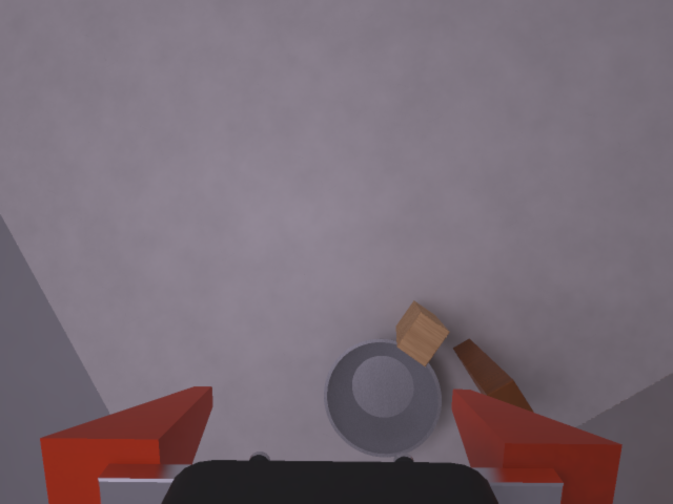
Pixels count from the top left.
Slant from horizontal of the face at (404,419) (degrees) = 52
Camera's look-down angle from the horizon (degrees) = 82
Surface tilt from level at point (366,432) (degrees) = 58
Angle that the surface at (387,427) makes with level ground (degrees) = 53
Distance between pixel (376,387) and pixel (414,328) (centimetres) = 18
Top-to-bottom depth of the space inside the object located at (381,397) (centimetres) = 5
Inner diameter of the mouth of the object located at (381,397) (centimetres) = 13
